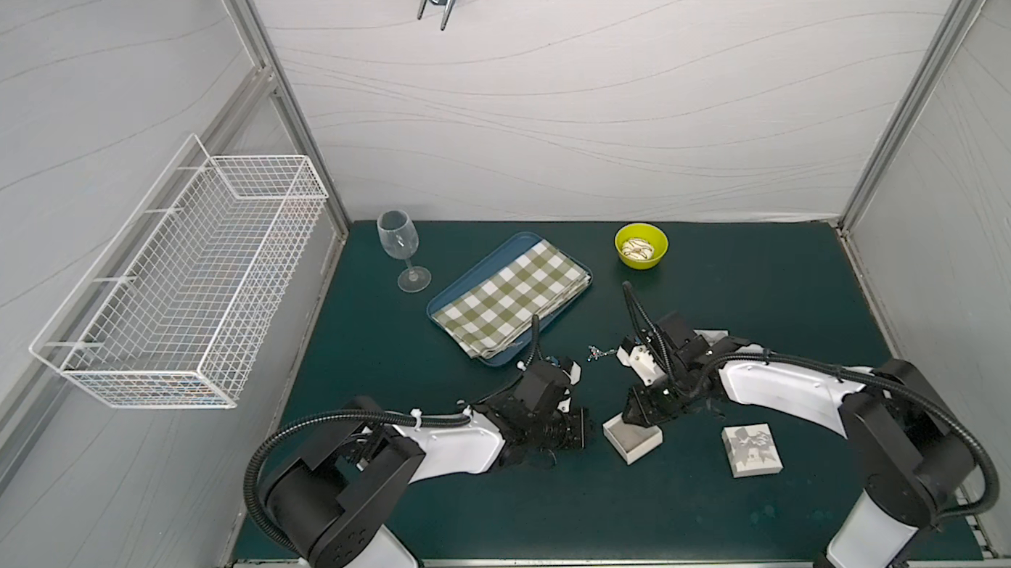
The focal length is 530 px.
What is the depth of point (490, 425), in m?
0.667
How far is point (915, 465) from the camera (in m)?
0.471
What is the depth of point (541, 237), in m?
1.194
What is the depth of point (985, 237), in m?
0.862
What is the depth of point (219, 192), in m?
0.790
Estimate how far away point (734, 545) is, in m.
0.806
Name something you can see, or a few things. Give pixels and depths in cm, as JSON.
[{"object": "white wire basket", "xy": [181, 306], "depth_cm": 70.0}, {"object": "clear wine glass", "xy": [397, 233], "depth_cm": 99.7}, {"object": "yellow-green plastic bowl", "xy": [657, 237], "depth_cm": 116.2}, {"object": "white striped item in bowl", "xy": [637, 248], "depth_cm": 115.3}, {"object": "blue rectangular tray", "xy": [484, 272], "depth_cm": 114.1}, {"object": "green checked cloth", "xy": [500, 310], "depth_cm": 107.7}]
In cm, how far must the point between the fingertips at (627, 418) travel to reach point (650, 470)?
9.0
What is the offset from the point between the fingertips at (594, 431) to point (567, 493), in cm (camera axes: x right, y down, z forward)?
-4.4, 8.5, -5.2
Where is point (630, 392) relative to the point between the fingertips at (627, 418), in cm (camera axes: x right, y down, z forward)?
-0.4, -6.6, -9.3
